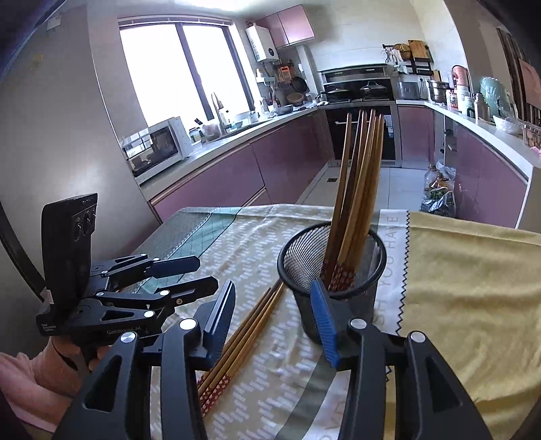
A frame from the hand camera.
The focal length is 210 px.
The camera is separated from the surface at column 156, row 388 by 17.8 centimetres.
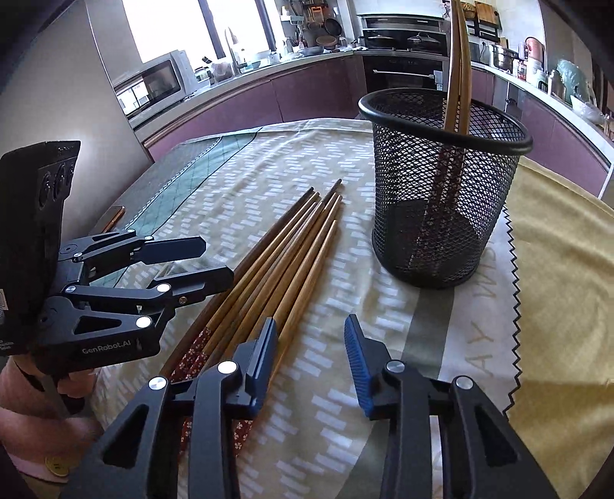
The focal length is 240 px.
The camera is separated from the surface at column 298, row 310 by 14.0 centimetres.
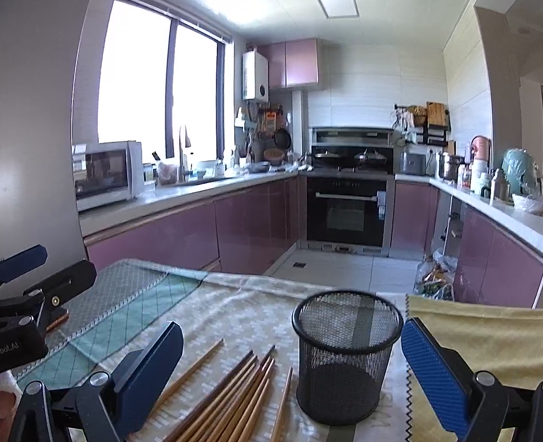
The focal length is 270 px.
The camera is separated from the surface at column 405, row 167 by 230.4 centimetres.
